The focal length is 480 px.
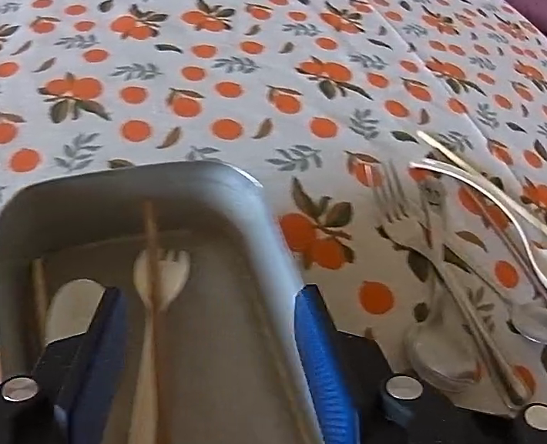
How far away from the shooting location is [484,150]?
36.4 centimetres

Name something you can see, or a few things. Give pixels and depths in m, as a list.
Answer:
- tray [253, 196]: 0.225 m

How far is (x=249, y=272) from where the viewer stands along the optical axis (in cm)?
25.2

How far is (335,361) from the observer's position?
91 millimetres

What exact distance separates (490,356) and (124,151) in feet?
0.848

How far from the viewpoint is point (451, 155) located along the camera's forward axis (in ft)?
1.129

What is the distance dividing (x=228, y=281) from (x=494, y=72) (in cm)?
38.6

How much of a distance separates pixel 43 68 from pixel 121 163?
128 millimetres

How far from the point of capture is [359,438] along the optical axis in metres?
0.071

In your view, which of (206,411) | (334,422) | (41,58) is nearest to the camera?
(334,422)

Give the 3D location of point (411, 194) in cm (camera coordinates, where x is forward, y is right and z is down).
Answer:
(31.5, 9.4, -1.8)

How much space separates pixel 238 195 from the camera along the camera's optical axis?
0.763 feet

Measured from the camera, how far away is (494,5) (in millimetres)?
598

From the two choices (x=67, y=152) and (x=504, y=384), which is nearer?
(x=504, y=384)

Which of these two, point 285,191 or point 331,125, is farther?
point 331,125

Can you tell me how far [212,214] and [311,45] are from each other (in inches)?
9.22

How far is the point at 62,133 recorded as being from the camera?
0.290 metres

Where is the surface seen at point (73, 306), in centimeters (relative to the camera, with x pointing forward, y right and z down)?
(19.7, -8.8, 3.9)
